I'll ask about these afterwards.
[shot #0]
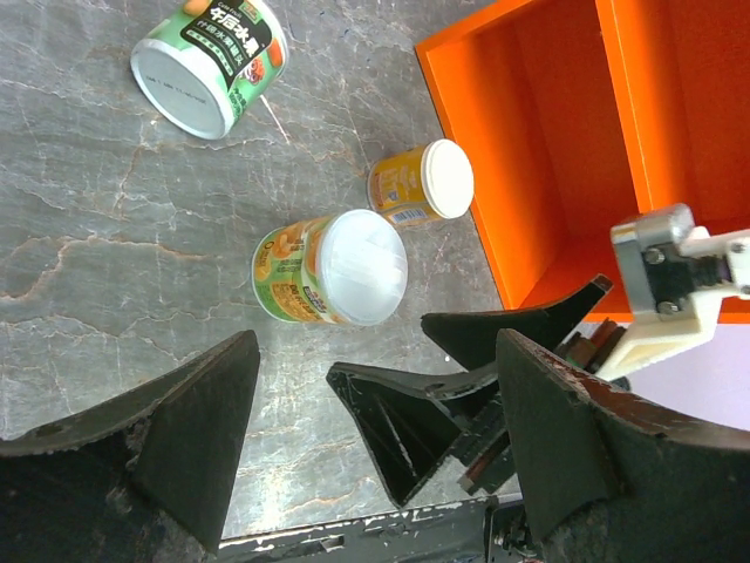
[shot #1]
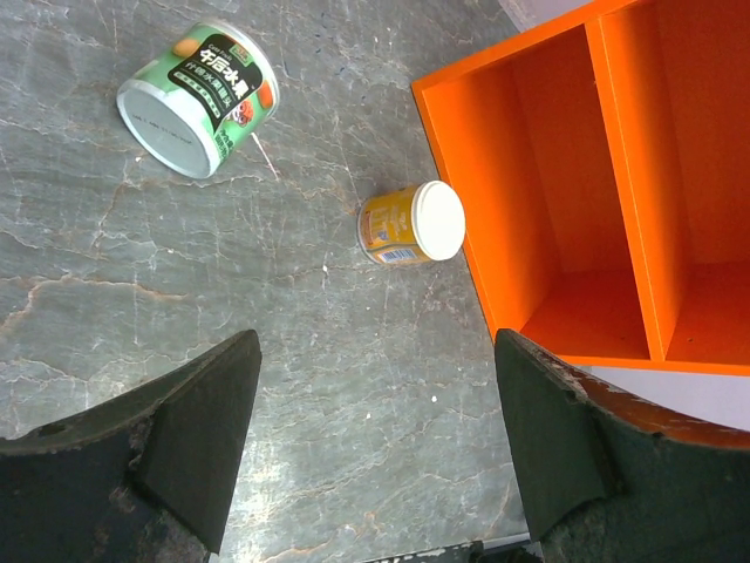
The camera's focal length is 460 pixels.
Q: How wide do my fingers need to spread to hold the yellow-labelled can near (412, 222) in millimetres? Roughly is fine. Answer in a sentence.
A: A gripper closing on the yellow-labelled can near (412, 222) needs an opening of about 63 mm.
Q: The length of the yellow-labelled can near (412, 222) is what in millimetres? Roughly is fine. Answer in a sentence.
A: The estimate for the length of the yellow-labelled can near (412, 222) is 96 mm.
